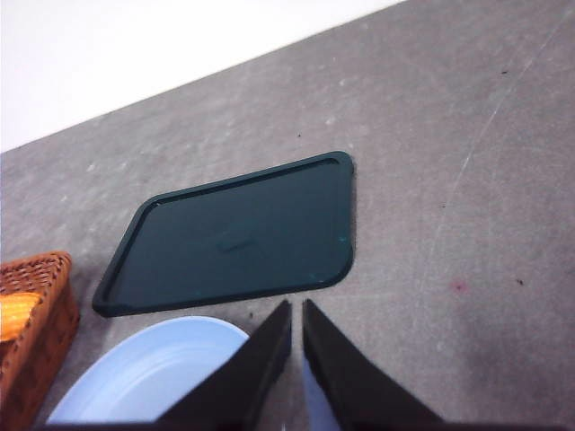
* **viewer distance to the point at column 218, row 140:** 0.55 m.
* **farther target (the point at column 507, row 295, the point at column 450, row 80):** The point at column 450, row 80.
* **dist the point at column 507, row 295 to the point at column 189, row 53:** 0.65 m.
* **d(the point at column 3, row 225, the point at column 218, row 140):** 0.37 m.
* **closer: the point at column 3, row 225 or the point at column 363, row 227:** The point at column 363, row 227.
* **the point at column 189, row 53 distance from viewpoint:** 0.71 m.
